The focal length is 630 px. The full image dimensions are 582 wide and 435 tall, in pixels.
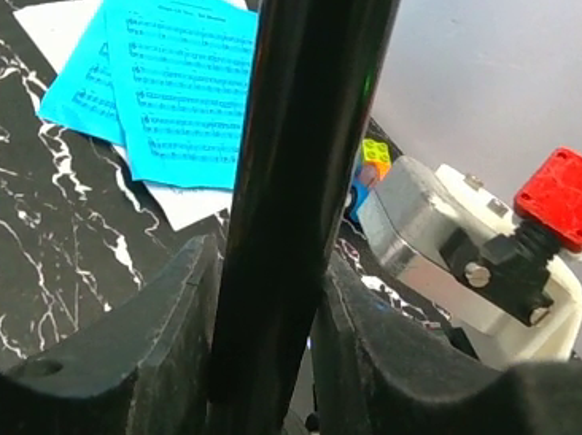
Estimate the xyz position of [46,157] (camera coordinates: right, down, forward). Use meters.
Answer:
(-0.212, -0.052, 0.532)

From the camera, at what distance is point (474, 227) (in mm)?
151

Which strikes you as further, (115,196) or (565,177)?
(115,196)

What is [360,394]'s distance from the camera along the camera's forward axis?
0.216ft

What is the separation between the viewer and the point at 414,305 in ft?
2.026

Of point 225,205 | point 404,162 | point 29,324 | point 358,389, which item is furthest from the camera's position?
point 225,205

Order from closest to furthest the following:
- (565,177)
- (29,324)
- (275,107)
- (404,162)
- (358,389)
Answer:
(358,389), (275,107), (565,177), (404,162), (29,324)

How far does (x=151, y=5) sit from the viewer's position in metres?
0.709

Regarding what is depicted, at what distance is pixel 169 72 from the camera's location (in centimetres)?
65.6

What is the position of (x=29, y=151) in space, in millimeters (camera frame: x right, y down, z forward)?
(-226, -57, 528)

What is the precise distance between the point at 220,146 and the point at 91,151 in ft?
0.420

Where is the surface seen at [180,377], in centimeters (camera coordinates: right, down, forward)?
(-1.6, 2.3, 9.0)

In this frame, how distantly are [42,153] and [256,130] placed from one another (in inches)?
19.21

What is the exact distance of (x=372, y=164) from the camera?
2.121 feet

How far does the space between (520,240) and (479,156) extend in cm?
59.9

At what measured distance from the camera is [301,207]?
99mm

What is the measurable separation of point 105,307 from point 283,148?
41.7 centimetres

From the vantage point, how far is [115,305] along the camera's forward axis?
48.2 centimetres

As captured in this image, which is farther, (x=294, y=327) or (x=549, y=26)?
(x=549, y=26)

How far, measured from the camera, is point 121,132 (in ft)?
1.905

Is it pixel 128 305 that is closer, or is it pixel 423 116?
pixel 128 305

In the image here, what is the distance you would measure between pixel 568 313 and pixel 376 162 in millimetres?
500
